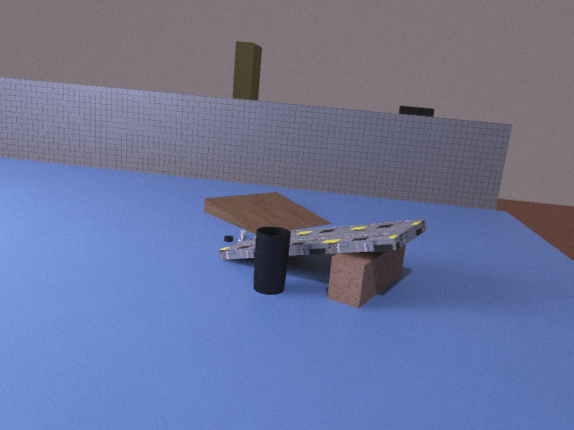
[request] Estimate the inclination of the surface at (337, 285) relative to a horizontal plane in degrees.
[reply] 90
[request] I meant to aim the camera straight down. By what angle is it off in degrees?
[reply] 76
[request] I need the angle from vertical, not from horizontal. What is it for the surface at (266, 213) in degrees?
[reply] 81
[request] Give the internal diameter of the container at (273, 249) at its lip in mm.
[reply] 26
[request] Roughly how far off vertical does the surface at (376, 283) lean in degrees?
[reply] 0
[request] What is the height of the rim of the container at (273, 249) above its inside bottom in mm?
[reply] 50
